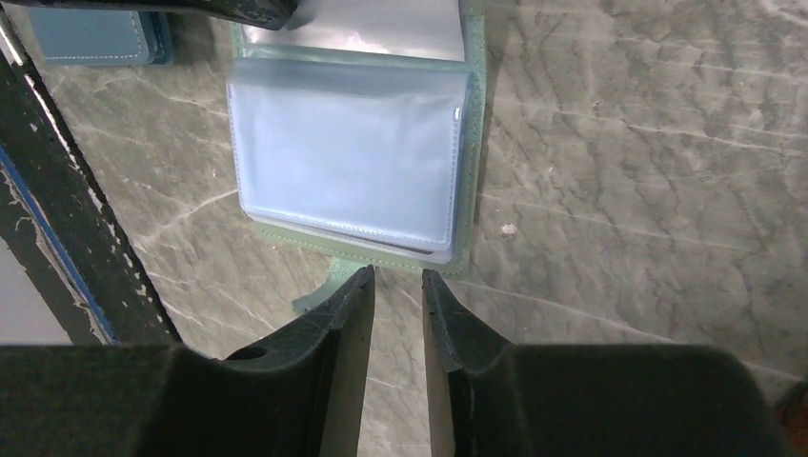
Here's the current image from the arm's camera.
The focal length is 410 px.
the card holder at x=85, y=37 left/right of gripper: left
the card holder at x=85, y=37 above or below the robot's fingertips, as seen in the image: above
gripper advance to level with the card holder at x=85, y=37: 80 millimetres
